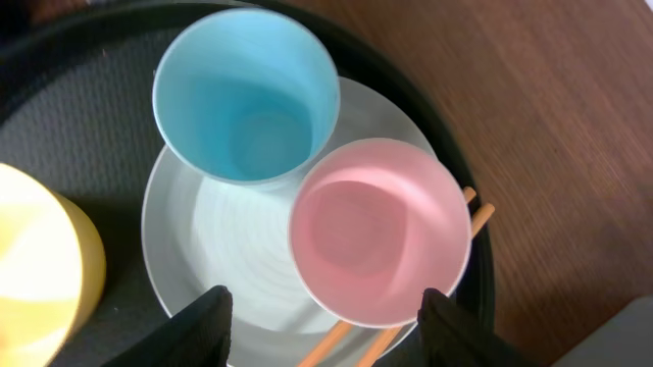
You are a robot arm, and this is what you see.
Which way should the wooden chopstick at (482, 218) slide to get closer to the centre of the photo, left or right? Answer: left
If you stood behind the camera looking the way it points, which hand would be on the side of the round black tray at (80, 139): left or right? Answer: left
